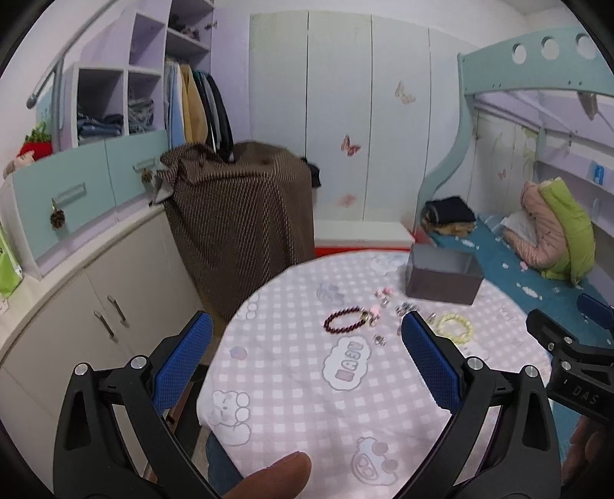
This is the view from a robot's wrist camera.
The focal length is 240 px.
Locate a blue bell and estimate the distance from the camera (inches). There isn't a blue bell in this view.
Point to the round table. x=291, y=402
